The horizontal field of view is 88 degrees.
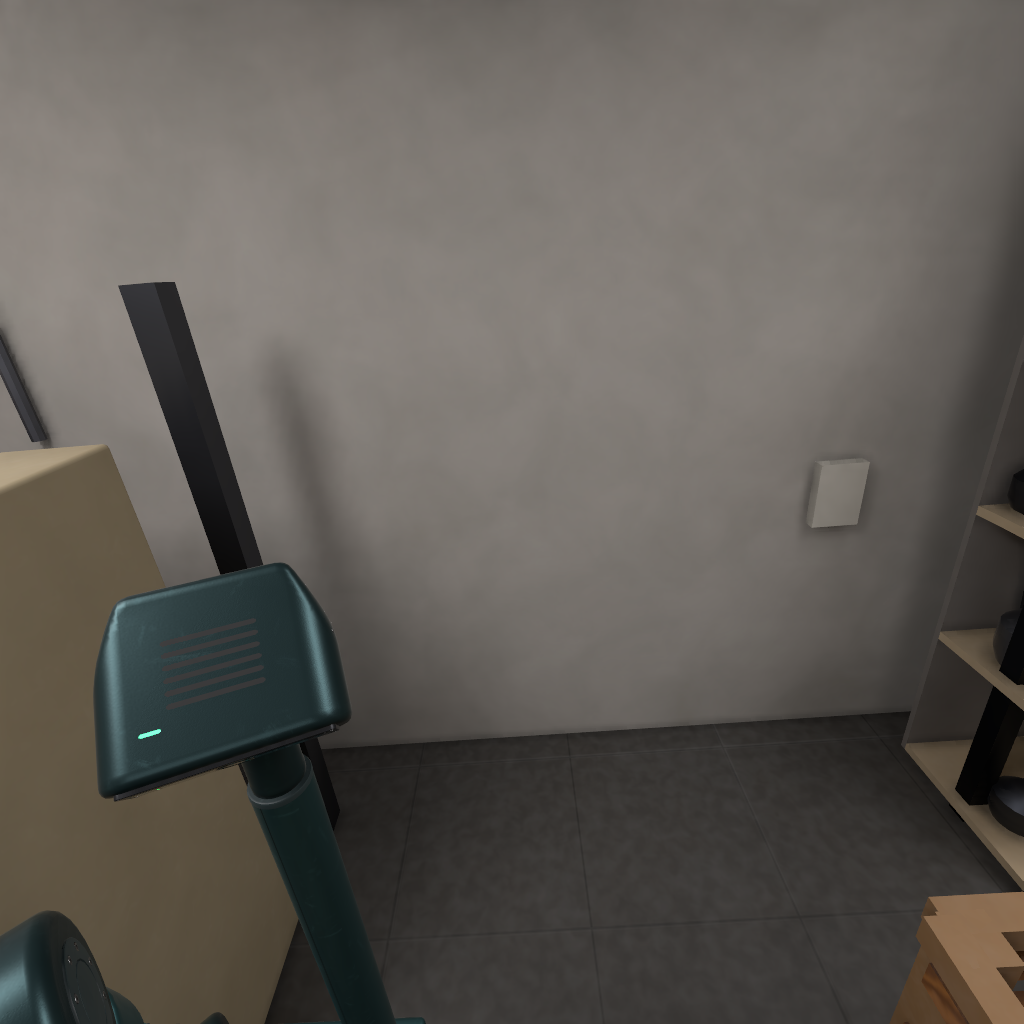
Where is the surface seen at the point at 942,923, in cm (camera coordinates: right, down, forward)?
(62.1, 59.4, 76.3)

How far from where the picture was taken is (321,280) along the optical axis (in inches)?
58.75

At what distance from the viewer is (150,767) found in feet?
1.028

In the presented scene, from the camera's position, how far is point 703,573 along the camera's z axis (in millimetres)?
1890

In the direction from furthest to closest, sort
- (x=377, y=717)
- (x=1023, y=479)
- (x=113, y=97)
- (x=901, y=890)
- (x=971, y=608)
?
(x=377, y=717) > (x=971, y=608) > (x=901, y=890) > (x=1023, y=479) > (x=113, y=97)

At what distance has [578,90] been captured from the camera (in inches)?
51.93

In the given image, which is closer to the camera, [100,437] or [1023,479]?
[1023,479]

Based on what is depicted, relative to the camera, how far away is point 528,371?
1598mm

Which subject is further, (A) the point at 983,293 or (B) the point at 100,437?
(B) the point at 100,437

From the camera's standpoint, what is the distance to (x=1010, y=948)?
2.396 ft

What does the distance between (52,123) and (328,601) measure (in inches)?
59.81

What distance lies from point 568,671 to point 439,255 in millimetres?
1522

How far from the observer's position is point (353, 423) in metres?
1.660

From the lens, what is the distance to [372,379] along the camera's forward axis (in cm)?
160.5

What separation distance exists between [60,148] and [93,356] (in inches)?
20.66

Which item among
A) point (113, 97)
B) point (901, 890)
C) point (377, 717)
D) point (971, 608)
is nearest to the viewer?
point (113, 97)

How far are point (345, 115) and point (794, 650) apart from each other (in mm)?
2258

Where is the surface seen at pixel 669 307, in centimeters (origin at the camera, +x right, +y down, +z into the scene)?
(45.4, -59.0, 152.6)

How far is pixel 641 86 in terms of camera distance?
51.83 inches

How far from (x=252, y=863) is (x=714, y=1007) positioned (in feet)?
4.111

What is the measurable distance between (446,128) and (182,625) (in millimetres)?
1454

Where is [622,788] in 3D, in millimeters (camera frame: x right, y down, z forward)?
(407, 1017, 1947)

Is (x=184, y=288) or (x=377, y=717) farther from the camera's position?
(x=377, y=717)
